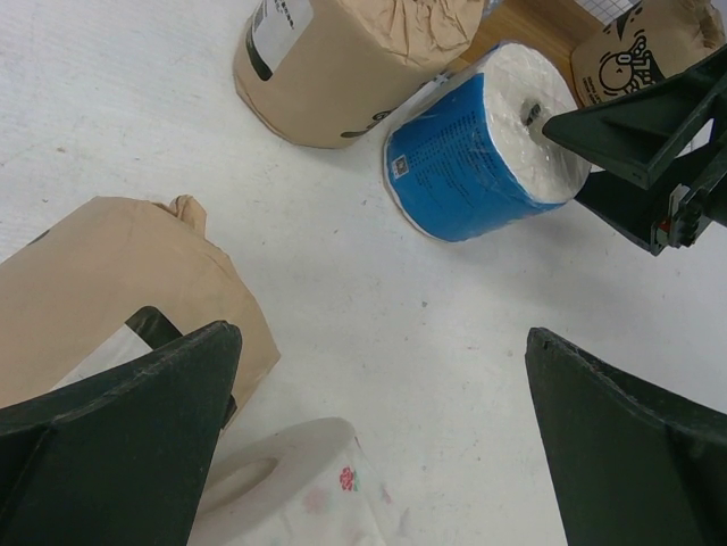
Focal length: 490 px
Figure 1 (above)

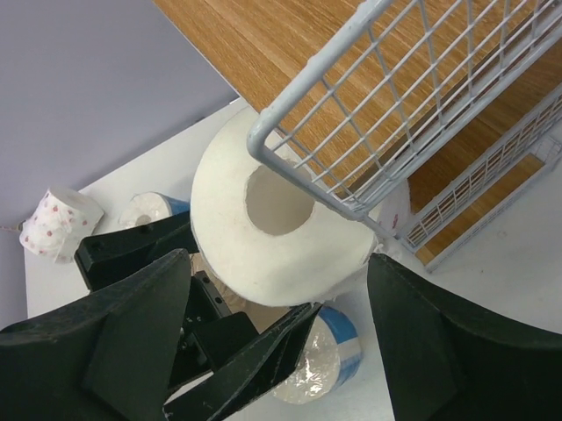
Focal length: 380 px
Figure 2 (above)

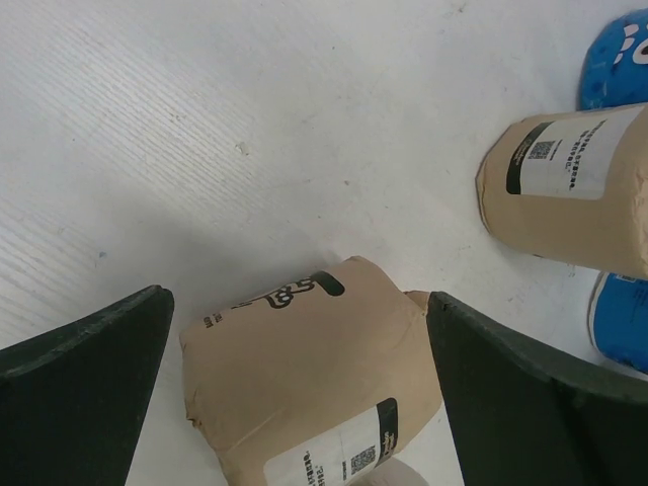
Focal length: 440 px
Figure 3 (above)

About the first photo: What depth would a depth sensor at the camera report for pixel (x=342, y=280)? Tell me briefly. 13.1 in, roughly.
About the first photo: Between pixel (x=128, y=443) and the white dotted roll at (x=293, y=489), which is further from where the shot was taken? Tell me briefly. It's the white dotted roll at (x=293, y=489).
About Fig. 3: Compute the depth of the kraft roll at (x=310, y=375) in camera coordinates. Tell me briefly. Close to 7.7 in.
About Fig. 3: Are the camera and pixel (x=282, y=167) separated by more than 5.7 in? Yep.
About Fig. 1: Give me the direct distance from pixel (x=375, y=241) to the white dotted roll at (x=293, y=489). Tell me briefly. Looks like 7.9 in.
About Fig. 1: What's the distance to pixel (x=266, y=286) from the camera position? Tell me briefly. Depth: 12.0 in.
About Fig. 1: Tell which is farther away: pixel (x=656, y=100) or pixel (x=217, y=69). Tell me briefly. Looks like pixel (x=217, y=69).
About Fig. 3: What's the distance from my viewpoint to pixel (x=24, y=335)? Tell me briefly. Somewhere near 8.8 in.
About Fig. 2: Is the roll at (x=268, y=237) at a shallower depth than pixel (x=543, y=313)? Yep.
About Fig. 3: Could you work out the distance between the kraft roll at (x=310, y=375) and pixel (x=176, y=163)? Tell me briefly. Approximately 5.4 in.
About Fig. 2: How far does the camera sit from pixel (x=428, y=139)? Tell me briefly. About 5.3 in.
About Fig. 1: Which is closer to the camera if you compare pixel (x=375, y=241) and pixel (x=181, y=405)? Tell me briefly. That would be pixel (x=181, y=405).
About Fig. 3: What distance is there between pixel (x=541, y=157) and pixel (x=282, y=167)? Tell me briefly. They're about 6.6 in apart.
